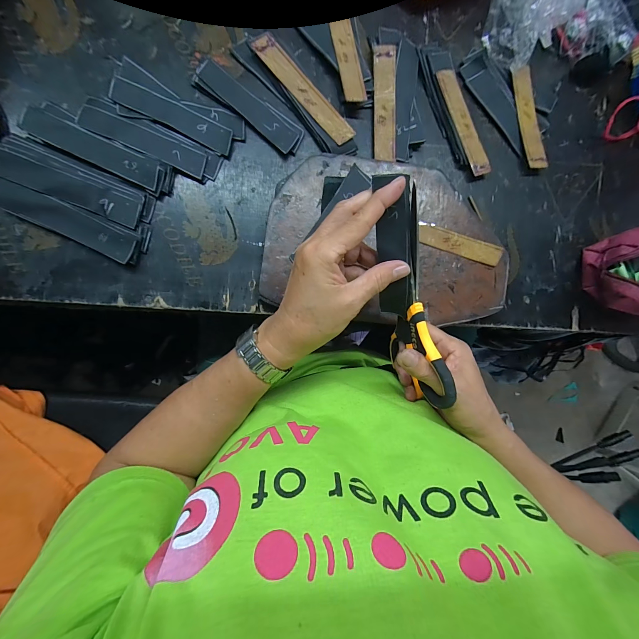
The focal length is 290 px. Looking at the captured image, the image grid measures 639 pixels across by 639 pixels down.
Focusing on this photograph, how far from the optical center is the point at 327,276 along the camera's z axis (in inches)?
8.58

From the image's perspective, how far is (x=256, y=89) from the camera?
0.311 m

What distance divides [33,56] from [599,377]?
5.765 feet

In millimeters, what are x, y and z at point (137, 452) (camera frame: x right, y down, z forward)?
(-161, 118, 257)

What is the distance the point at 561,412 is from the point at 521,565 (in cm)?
136.5

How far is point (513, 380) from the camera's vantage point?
83.3cm

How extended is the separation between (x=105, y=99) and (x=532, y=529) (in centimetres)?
49.8

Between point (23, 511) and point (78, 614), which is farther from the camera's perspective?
point (23, 511)

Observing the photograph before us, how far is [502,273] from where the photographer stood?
0.329 meters

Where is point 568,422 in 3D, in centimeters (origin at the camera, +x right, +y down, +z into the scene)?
(100.5, 41.5, 116.9)

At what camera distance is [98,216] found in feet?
0.919

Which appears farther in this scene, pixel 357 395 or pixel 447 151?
pixel 447 151

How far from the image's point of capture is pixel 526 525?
17.5 cm

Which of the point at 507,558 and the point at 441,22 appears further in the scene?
the point at 441,22

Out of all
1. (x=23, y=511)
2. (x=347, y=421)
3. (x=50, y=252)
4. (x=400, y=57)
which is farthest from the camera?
(x=23, y=511)

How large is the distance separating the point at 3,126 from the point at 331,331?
0.372 m

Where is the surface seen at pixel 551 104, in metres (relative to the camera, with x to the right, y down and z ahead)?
(0.285, -0.264, 0.355)

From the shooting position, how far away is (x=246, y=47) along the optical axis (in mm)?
309

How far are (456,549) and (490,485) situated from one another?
5.3 centimetres

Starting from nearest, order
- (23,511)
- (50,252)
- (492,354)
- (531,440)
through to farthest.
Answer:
(50,252) → (23,511) → (492,354) → (531,440)

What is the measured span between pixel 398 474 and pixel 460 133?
0.366m

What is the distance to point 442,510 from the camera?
7.06 inches

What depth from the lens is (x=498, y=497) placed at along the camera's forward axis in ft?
0.616
